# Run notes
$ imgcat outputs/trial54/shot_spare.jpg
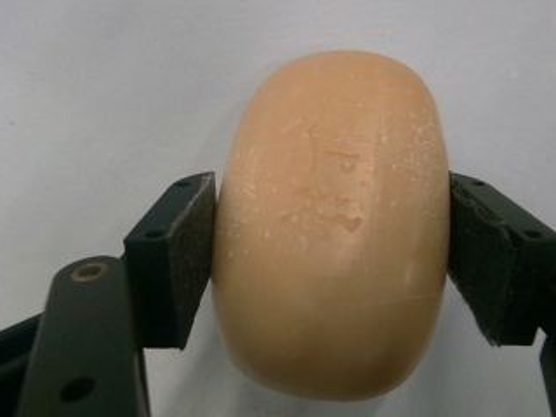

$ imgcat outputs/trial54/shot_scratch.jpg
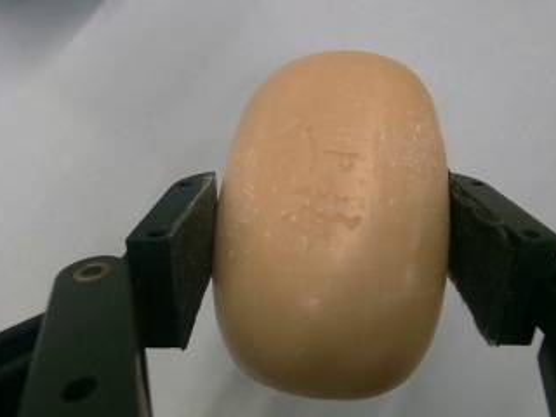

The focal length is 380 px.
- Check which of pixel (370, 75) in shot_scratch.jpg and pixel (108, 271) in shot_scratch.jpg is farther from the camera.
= pixel (370, 75) in shot_scratch.jpg
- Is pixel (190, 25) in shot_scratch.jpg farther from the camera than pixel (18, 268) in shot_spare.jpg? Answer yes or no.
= yes
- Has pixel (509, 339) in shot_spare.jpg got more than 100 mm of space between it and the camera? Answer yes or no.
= no
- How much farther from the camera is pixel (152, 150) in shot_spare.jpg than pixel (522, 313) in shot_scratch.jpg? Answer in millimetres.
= 61
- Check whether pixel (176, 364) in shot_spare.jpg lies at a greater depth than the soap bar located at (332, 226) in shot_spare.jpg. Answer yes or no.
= yes
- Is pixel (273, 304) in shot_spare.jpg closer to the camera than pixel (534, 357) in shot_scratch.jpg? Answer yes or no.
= yes
